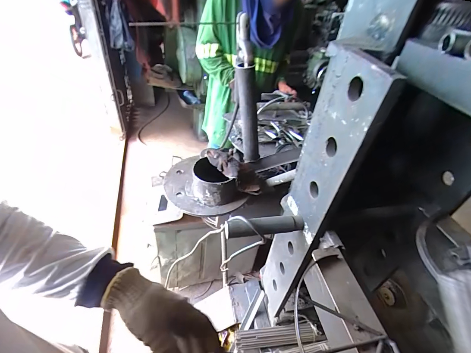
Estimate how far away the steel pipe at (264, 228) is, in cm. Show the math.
Endpoints: (225, 229), (303, 222)
Physical size: about 15.8 cm
Size in the image = sqrt((303 - 225)^2 + (229 - 222)^2) = 78 px
Focal length: about 250 px
Depth = focal length * physical size / size in the image = 250 * 15.8 / 78 = 50.6 cm
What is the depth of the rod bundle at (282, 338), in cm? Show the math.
Endpoints: (235, 342), (314, 331)
Physical size: about 25.8 cm
Size in the image = sqrt((314 - 235)^2 + (342 - 331)^2) = 80 px
Depth = focal length * physical size / size in the image = 250 * 25.8 / 80 = 80.6 cm
